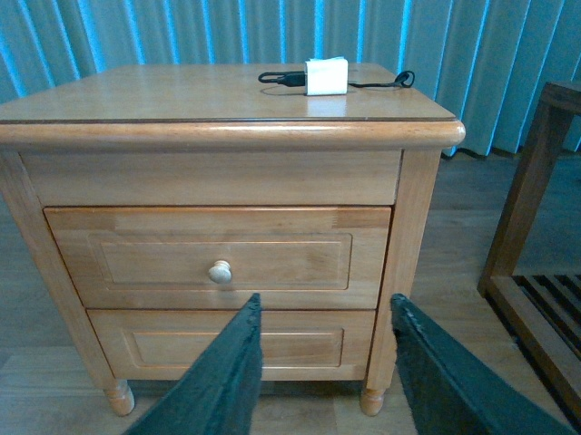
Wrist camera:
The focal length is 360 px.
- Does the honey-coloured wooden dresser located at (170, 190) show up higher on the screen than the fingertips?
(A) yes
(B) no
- A
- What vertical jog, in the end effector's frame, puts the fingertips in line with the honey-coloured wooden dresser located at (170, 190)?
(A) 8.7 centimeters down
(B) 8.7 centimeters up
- A
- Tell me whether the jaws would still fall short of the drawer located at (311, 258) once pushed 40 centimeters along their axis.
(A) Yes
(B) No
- B
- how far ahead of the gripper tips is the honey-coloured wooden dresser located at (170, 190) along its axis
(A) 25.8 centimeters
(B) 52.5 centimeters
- A
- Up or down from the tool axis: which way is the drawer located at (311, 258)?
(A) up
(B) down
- B
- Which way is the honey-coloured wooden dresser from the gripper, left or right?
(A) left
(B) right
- A
